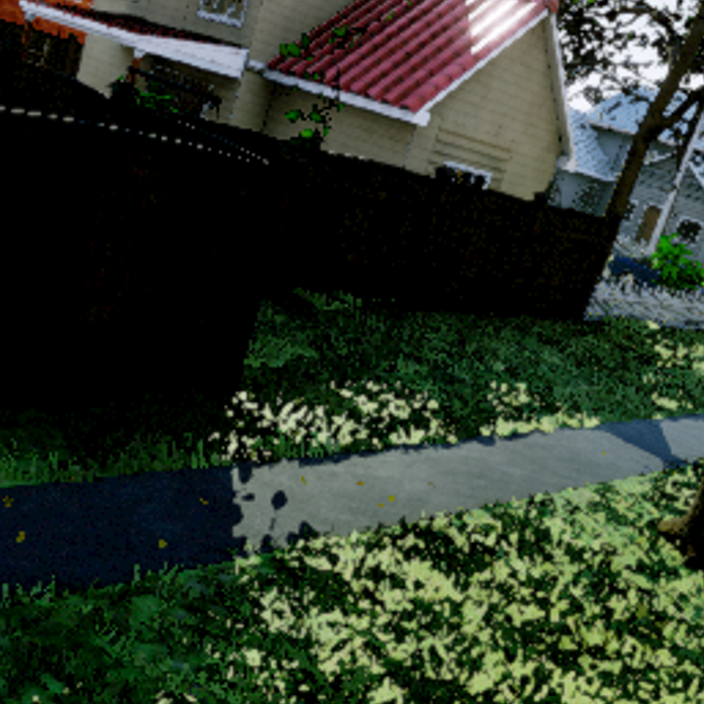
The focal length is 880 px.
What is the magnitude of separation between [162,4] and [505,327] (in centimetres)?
1439

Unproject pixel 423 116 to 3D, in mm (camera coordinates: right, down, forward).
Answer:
(1520, -5135, 18906)

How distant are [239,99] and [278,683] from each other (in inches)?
741

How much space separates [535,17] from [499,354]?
10046 millimetres

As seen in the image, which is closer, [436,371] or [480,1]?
[436,371]

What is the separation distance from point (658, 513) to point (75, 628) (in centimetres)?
698

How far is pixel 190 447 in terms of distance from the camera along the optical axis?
764 centimetres

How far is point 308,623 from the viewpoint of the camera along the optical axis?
5729mm

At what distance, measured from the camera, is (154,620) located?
5.28 m

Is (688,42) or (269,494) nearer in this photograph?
(269,494)

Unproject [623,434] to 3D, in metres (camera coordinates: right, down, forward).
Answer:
(3.77, 1.12, 12.45)

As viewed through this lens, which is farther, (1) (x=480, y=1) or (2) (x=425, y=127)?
(1) (x=480, y=1)

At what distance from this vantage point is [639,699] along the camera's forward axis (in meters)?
6.19

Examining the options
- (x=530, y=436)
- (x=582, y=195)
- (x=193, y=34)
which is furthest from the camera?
(x=582, y=195)

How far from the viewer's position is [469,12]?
69.4 feet

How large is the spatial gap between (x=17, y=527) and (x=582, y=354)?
12163 millimetres

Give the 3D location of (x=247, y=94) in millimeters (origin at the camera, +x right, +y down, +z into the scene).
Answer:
(-2659, -6568, 21951)

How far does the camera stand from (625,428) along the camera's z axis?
12774mm

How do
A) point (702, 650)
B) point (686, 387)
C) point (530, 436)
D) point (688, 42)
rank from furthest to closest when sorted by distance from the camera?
point (688, 42), point (686, 387), point (530, 436), point (702, 650)

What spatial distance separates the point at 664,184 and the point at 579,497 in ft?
144

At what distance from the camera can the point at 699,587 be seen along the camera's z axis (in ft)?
27.5

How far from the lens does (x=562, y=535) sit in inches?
325

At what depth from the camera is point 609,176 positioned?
51.1 metres
